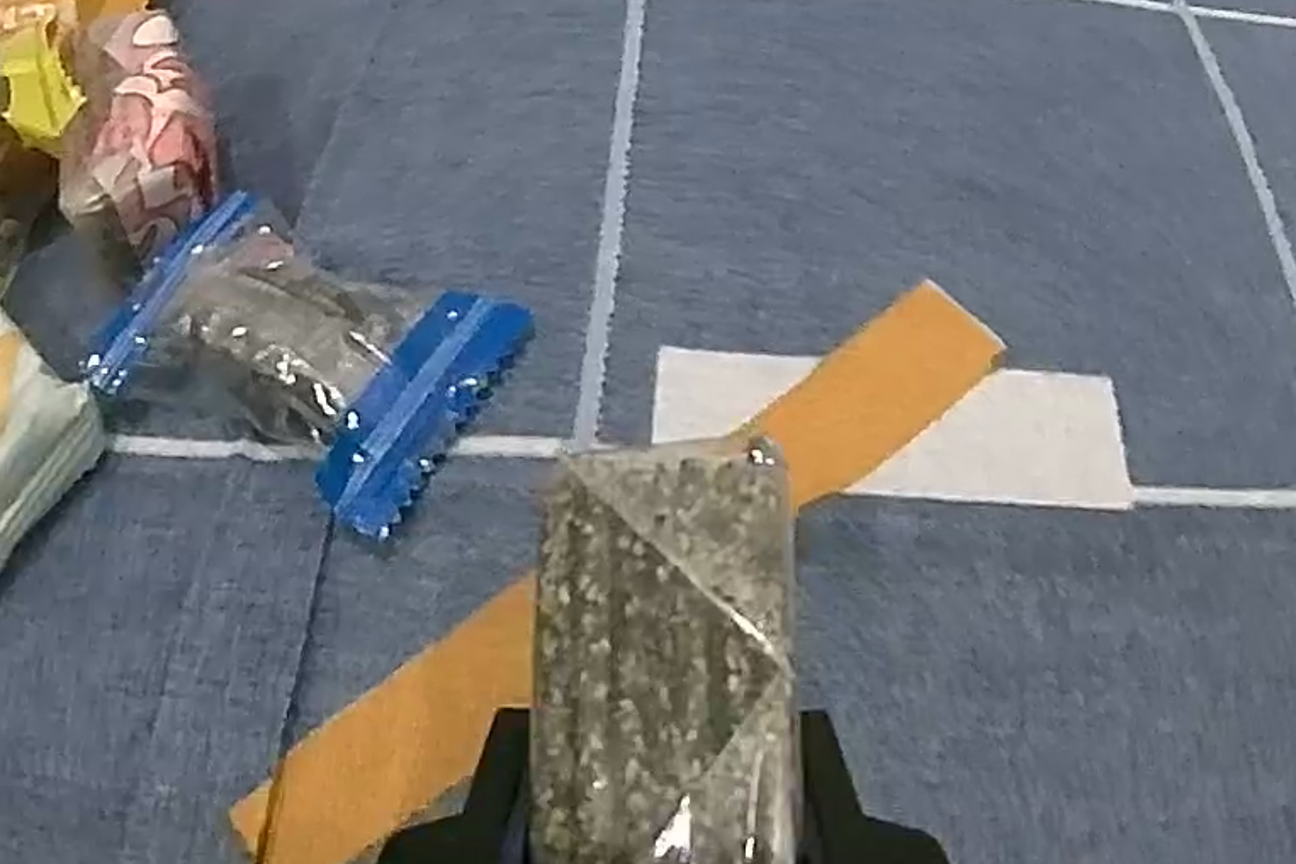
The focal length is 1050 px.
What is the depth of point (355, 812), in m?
0.13
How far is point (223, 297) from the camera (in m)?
0.15
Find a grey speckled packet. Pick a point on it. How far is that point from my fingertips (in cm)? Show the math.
Where the fingertips would meet: pixel (665, 748), depth ≈ 12.9 cm
Grey speckled packet: pixel (664, 708), depth ≈ 10.0 cm
Ahead = object depth - fingertip depth = 10.0 - 12.9 = -2.9 cm
Right of the fingertips ≈ 0.0 cm
Down from the fingertips ≈ -1.2 cm
Straight-line distance = √(ahead² + right² + down²) = √((-2.9)² + 0.0² + (-1.2)²) = 3.1 cm
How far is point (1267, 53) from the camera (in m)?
0.20
